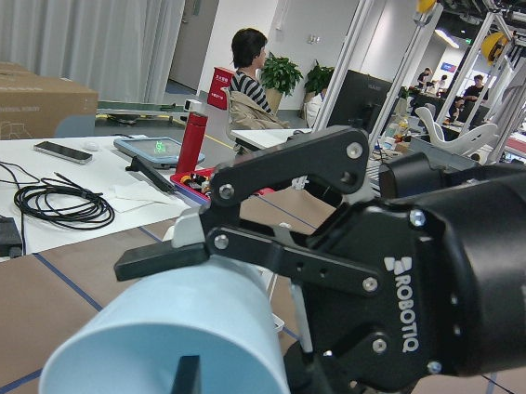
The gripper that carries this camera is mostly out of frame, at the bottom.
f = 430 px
**Question:** What is the separation between the fingertips and the light blue cup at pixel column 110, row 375?
[A] 2.4 in
[B] 4.0 in
**Answer:** A

